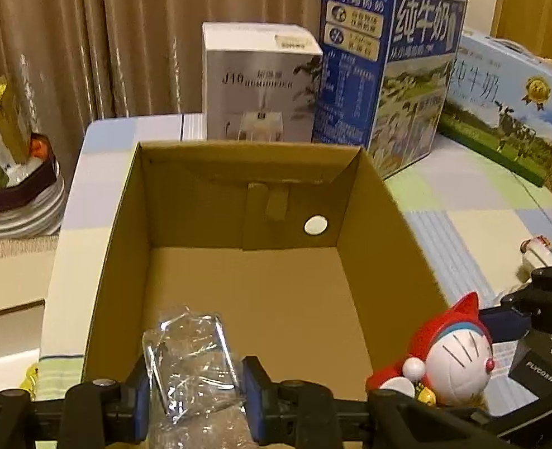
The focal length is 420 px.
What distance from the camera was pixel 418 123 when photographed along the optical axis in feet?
1.92

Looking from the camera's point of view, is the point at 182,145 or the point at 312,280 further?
the point at 312,280

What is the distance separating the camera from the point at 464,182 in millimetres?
637

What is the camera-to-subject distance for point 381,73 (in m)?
0.45

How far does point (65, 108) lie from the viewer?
1455 millimetres

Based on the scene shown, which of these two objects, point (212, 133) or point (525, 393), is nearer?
point (525, 393)

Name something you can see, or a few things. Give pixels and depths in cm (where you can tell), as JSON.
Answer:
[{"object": "worktop", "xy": [486, 223], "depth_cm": 56.0}, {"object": "flatter milk case", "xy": [509, 94], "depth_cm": 63.1}, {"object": "white humidifier box", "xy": [257, 78], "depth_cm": 46.6}, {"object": "cardboard box", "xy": [257, 268], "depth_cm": 43.6}, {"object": "blue milk carton", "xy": [386, 72], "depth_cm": 45.4}, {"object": "clear plastic case", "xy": [190, 357]}]

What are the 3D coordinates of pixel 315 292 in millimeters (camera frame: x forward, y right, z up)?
(419, 41, -68)

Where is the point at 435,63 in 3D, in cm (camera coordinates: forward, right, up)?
(53.2, 23.2, 22.7)

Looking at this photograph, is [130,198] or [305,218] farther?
[305,218]

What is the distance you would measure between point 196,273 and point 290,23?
129.3 centimetres

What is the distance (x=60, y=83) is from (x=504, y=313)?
5.340ft

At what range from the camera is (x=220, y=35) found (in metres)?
0.47

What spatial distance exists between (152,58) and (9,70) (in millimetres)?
560

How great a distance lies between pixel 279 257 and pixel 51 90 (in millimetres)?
1377

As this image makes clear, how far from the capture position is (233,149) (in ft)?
1.23

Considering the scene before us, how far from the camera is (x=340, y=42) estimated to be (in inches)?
18.29

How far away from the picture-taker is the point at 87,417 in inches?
2.90
